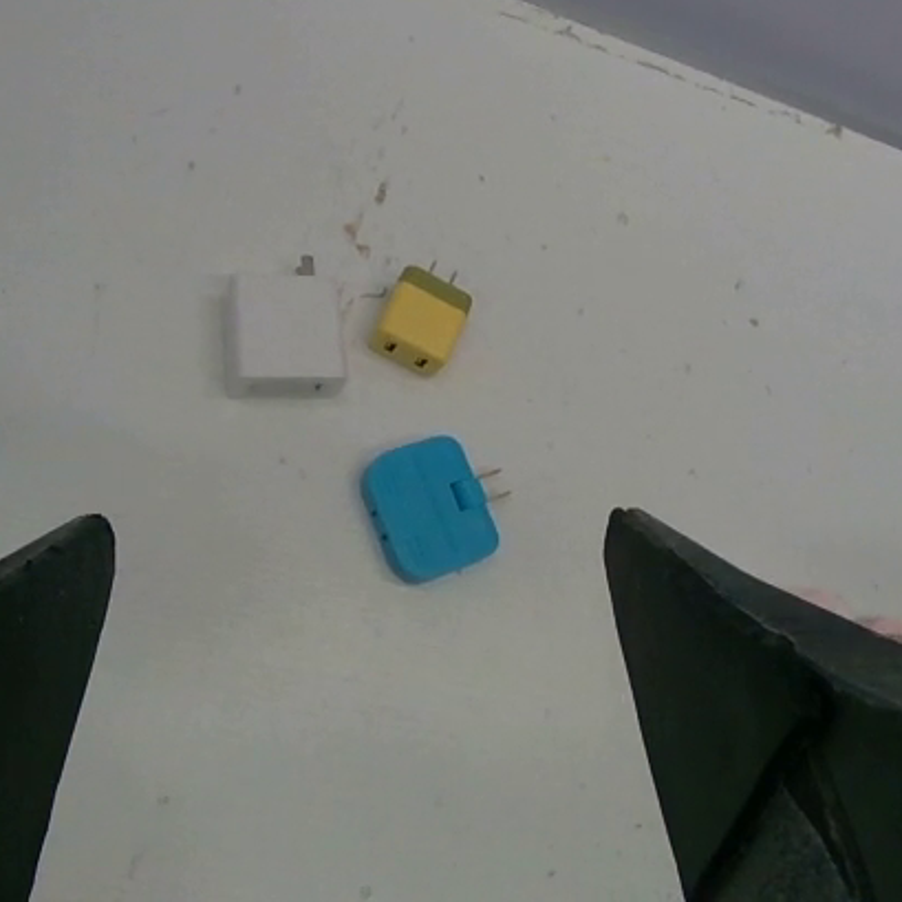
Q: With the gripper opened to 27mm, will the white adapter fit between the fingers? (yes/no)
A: No.
